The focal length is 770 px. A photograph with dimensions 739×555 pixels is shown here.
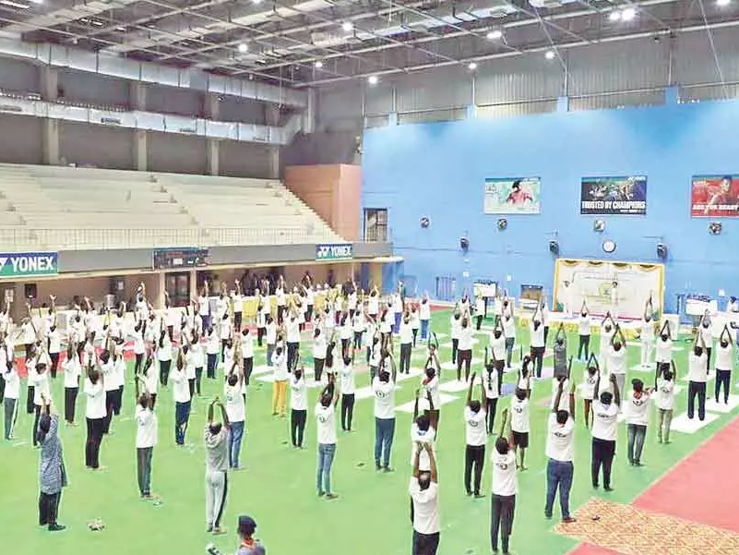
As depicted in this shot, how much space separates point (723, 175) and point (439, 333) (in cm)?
1179

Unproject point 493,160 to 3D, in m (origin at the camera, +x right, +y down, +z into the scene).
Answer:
(5.34, -5.09, 34.06)

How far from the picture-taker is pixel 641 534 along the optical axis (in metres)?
9.99

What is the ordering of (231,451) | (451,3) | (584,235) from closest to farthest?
(231,451)
(451,3)
(584,235)

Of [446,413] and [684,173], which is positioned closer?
[446,413]

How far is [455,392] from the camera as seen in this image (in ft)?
58.2

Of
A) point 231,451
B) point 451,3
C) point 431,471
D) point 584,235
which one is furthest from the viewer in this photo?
point 584,235

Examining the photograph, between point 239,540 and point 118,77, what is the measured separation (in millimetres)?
26504

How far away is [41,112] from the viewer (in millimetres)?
29345

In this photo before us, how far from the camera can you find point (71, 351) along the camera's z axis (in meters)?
13.2

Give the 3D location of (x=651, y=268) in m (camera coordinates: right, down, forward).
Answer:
(10.73, -0.34, 30.21)

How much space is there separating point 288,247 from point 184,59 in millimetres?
9661

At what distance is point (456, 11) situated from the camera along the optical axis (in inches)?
1037

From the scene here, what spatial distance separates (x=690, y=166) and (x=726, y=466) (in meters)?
19.0

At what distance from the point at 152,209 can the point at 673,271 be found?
20613 mm

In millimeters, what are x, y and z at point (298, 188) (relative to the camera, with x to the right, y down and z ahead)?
(-3799, -4702, 40830)

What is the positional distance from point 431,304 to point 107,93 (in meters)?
17.3

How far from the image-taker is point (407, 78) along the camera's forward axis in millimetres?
37295

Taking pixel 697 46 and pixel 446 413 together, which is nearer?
pixel 446 413

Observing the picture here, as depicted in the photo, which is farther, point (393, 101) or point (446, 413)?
point (393, 101)

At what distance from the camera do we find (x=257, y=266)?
1227 inches

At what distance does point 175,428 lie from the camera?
13.4 m

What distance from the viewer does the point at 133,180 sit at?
3278 cm
